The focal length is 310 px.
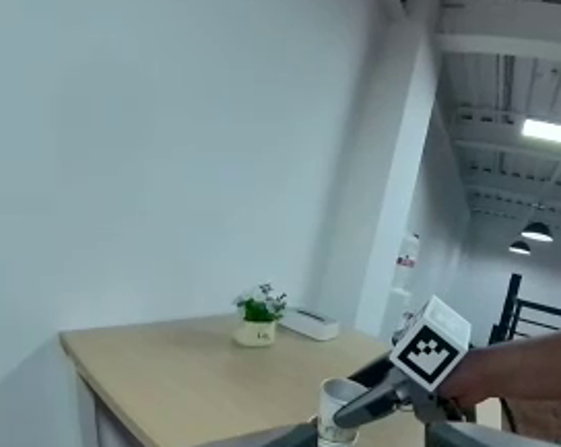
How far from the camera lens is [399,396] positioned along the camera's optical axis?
310mm

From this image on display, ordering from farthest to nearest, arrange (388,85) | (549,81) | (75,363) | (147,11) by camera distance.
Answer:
(549,81) → (388,85) → (147,11) → (75,363)

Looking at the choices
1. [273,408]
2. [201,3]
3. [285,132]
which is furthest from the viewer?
[285,132]

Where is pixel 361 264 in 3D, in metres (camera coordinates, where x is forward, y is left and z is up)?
(1.560, -0.417, -0.212)

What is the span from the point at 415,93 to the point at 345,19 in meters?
0.58

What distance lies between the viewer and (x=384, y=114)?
5.277 ft

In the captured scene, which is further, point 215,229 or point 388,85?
point 388,85

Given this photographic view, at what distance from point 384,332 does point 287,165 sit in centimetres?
144.6

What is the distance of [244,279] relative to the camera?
1225mm

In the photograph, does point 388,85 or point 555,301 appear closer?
point 388,85

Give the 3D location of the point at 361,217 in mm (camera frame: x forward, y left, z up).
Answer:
(1597, -423, 37)

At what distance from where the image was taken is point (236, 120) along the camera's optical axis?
3.506ft

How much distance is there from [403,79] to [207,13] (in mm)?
1136

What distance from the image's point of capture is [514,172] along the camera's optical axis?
361.4 centimetres

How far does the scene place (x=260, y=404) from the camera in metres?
0.58

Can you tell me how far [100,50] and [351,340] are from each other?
46.33 inches

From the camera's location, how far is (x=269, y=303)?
88.2cm

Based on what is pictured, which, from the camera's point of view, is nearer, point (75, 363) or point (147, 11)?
point (75, 363)

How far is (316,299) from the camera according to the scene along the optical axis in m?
1.66

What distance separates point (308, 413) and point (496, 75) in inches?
118.11

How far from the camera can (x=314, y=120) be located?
4.550 feet

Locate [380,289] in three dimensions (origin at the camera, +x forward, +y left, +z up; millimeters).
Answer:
(1734, -582, -388)

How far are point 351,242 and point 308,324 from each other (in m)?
0.67
